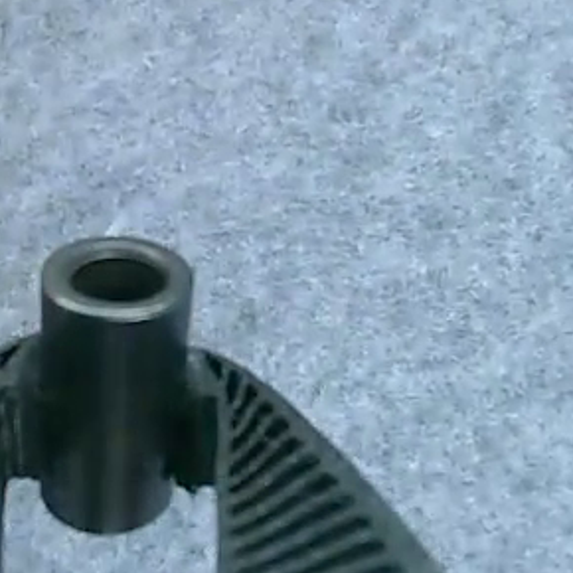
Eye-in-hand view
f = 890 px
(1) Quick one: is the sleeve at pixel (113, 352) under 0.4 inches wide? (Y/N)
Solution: N
